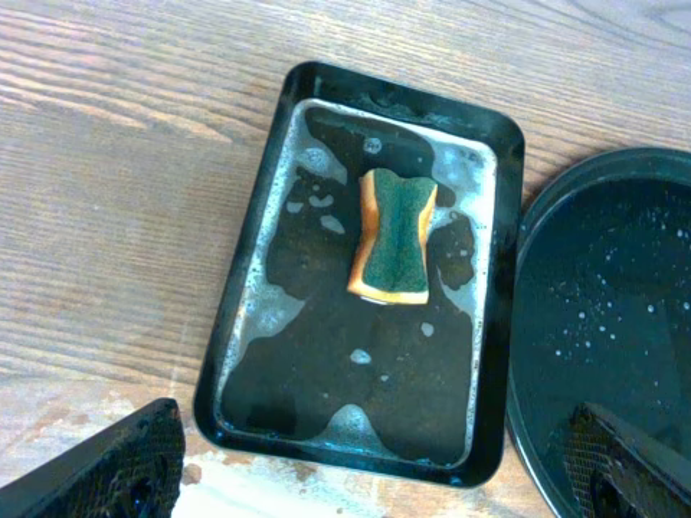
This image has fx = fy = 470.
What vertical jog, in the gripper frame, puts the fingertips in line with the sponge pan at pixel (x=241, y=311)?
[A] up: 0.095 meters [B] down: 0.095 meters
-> B
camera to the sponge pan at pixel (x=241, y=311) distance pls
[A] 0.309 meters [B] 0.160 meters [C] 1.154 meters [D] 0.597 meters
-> A
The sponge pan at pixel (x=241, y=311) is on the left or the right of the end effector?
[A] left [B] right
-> A
